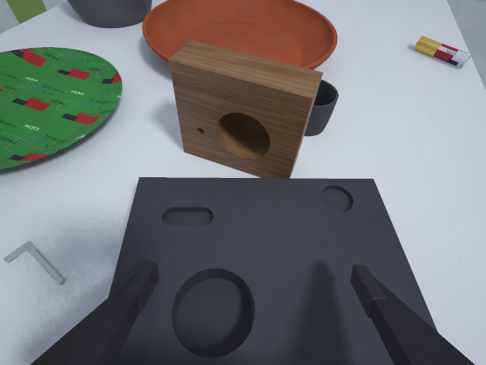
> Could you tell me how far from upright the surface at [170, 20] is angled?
50 deg.
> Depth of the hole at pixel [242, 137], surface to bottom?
0.027 meters.
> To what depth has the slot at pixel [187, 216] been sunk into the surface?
0.006 meters.
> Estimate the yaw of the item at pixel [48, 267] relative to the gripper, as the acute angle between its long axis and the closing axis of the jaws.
35 deg.
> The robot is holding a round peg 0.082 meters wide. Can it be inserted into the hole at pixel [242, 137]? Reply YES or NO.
NO.
